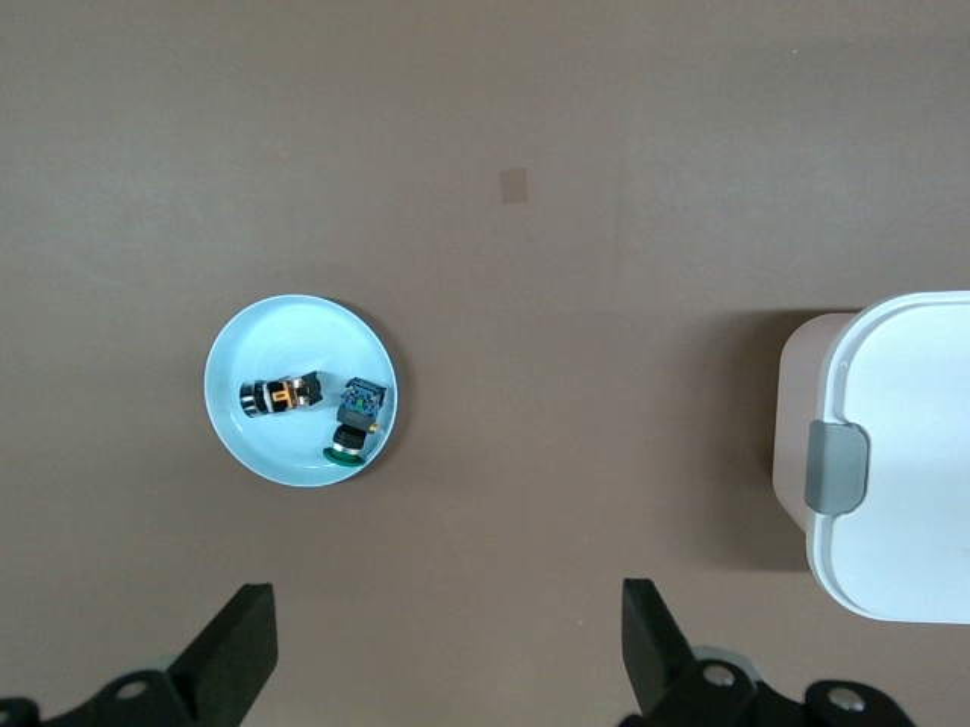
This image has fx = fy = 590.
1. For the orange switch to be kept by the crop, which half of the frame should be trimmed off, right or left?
right
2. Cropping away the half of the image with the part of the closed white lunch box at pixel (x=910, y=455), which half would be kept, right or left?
left
